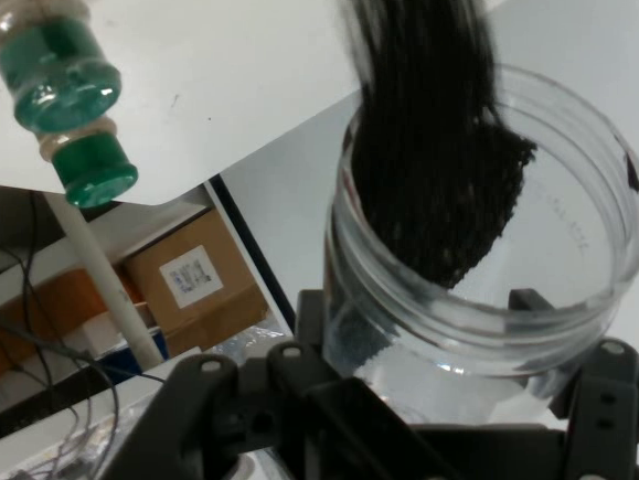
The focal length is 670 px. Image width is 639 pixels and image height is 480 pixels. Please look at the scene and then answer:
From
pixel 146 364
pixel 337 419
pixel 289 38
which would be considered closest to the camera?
pixel 337 419

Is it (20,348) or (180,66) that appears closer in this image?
(180,66)

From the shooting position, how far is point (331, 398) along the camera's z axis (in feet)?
0.375

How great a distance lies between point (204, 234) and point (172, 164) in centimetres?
63.0

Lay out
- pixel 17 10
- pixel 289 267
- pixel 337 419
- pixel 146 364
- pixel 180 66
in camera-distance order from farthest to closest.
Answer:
pixel 146 364
pixel 289 267
pixel 180 66
pixel 17 10
pixel 337 419

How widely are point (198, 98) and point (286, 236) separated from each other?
1.789ft

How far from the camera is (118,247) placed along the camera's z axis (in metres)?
1.267

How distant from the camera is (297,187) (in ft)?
3.575

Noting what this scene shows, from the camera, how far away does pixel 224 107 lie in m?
0.608

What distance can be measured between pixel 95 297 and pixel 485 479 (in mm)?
1222

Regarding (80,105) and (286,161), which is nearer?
(80,105)

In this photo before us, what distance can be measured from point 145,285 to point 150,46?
3.127 feet

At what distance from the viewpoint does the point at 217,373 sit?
134 millimetres

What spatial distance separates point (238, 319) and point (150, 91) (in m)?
0.852

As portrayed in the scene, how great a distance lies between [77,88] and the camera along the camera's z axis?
21.6cm

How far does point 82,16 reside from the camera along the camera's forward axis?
0.744 feet

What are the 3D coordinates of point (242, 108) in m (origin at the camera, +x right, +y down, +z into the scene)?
(-0.073, -0.125, 0.632)

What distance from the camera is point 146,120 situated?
0.545 meters

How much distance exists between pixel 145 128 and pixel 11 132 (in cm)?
12.7

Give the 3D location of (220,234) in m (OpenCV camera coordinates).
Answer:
(-0.195, -0.011, 1.307)

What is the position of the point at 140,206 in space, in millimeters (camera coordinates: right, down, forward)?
(-328, -61, 1227)

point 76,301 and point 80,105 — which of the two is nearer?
point 80,105

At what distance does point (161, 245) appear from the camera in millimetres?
1323
